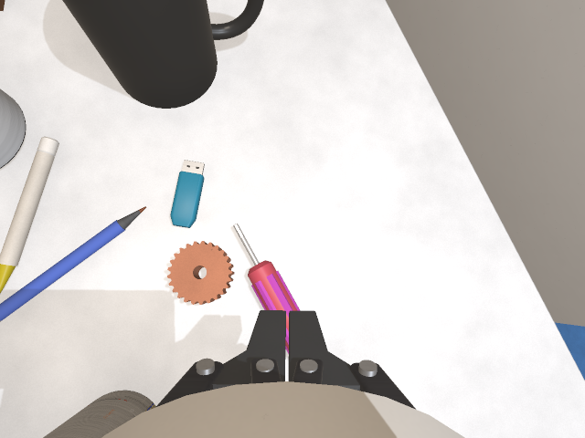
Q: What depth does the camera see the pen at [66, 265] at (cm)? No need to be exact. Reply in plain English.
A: The distance from the camera to the pen at [66, 265] comes out to 23 centimeters.
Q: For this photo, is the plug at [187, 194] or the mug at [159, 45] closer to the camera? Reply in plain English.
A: In the depth comparison of the plug at [187, 194] and the mug at [159, 45], the closer one is the mug.
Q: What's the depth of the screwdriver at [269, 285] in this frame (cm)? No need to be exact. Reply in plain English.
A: The screwdriver at [269, 285] is at a depth of 23 centimeters.
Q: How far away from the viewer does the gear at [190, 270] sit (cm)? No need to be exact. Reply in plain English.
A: Relative to the camera, the gear at [190, 270] sits at a depth of 22 centimeters.
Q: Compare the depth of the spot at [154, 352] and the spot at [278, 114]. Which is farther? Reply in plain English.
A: For the spot at [154, 352] versus the spot at [278, 114], the deeper object is the spot at [278, 114].
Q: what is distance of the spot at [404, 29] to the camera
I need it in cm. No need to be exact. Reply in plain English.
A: In camera coordinates, the spot at [404, 29] has a depth of 58 centimeters.
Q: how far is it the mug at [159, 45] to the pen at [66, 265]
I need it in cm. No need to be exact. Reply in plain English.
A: The real-world distance between the mug at [159, 45] and the pen at [66, 265] is approximately 15 centimeters.
